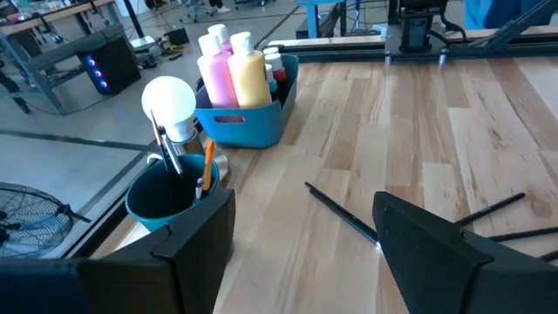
(1) Measure the sideways offset of the blue bin at (x=255, y=133) from the jaws.
Solution: left 1.9 inches
(2) fingertips to the blue bin at (x=255, y=133), forward component along the gripper's axis only?
Solution: ~12.3 inches
